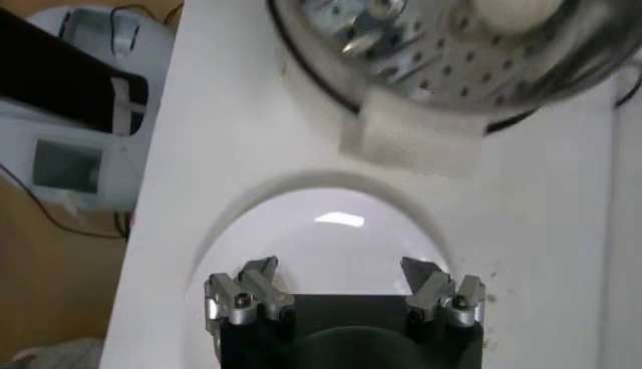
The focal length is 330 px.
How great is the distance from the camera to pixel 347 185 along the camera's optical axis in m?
0.410

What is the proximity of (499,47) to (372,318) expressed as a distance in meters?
0.248

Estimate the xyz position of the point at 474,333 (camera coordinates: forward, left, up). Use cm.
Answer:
(14.3, -6.6, -6.5)

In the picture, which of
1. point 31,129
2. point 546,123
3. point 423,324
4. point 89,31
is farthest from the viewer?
point 89,31

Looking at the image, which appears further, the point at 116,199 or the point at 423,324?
the point at 116,199

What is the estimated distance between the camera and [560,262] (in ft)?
1.378

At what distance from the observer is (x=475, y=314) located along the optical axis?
150 millimetres

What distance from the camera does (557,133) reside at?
0.438m

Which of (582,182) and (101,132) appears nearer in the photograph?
(582,182)

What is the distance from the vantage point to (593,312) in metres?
0.417

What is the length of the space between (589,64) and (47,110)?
0.955 m

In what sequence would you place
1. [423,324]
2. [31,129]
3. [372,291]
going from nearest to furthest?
[423,324], [372,291], [31,129]

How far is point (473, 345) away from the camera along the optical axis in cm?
13.7

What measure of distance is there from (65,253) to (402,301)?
1206 millimetres

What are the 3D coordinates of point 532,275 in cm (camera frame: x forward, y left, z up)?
(41.6, -26.5, -11.4)

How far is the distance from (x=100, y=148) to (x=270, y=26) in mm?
689

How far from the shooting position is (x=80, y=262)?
1012mm

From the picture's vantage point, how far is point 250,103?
41.1 cm

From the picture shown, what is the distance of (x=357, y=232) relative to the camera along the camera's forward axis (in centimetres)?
39.2

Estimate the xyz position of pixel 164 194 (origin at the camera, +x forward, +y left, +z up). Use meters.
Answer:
(0.392, 0.193, -0.010)

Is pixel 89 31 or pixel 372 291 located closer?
pixel 372 291

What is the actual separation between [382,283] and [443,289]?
237mm

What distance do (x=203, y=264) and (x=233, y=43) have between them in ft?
0.901
